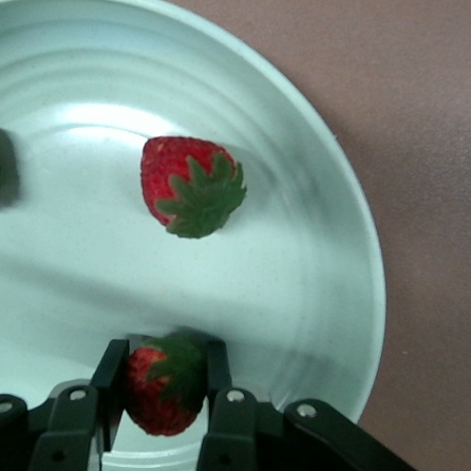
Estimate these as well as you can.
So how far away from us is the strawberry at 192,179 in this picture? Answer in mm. 115mm
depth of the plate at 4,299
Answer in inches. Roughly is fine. 7in
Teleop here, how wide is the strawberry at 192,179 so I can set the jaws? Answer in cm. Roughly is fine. 3cm
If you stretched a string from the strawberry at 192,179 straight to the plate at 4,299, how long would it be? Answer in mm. 105mm
